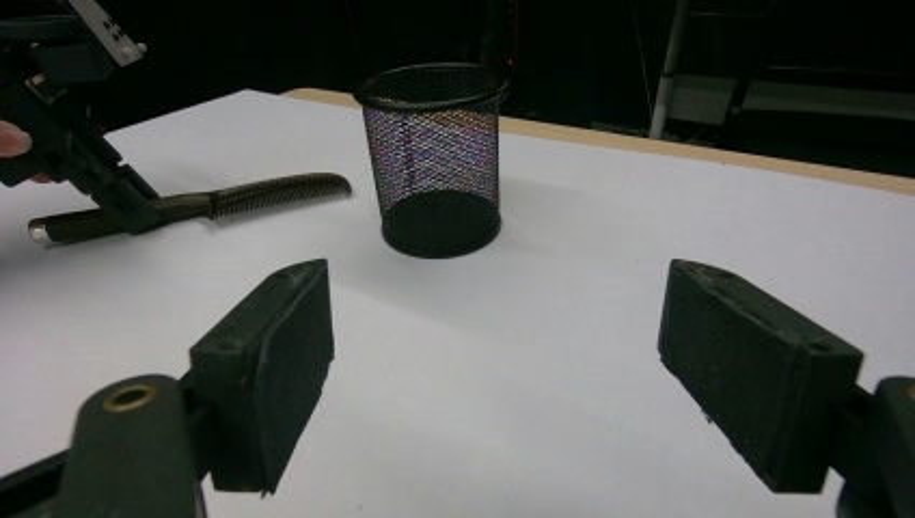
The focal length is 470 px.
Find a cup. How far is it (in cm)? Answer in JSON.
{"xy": [434, 156], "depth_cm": 25.9}
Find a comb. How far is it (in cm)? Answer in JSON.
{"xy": [270, 195], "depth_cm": 36.0}
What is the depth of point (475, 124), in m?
0.255
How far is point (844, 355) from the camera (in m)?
0.061
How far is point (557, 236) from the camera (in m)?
0.312
